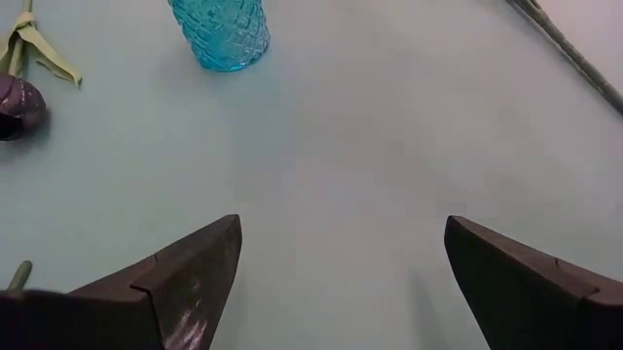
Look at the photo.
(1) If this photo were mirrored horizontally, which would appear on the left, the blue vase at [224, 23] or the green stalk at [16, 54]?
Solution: the blue vase
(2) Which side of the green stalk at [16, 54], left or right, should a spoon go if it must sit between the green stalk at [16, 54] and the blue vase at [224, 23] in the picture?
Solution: right
